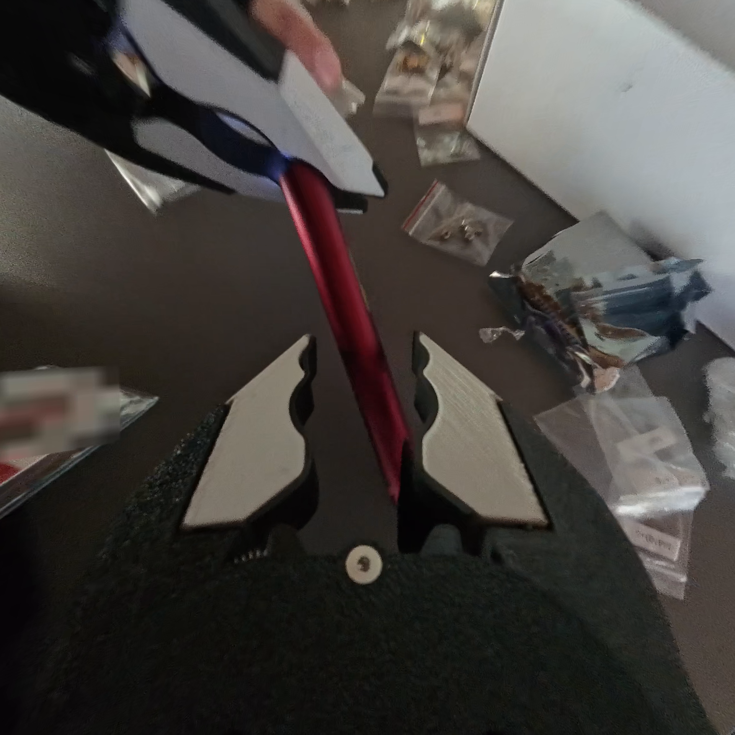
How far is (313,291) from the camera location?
192 millimetres

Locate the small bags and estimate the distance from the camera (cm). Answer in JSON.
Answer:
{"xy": [457, 231], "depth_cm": 19.8}

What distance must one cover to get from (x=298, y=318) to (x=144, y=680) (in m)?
0.164

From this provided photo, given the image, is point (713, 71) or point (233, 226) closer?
point (713, 71)

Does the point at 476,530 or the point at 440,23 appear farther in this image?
the point at 440,23

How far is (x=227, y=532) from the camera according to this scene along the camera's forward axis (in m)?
0.060

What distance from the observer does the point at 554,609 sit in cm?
4.6

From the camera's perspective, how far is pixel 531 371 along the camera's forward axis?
176 millimetres

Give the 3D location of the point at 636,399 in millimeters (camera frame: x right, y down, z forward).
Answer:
(146, 18, 167)

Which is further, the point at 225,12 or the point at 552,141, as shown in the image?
the point at 552,141

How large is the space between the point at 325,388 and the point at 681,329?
0.608 ft

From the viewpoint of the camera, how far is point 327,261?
5.20 inches

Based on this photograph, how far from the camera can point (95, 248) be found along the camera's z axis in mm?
202

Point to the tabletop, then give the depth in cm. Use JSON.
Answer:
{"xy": [119, 258], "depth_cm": 20.0}

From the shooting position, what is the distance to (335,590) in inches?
1.91

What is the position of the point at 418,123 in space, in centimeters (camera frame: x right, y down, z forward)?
(3.7, -17.6, 22.2)

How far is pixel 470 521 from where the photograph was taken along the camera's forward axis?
0.062m

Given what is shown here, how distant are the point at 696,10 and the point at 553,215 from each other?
0.400 feet

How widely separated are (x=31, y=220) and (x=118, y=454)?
0.177 m
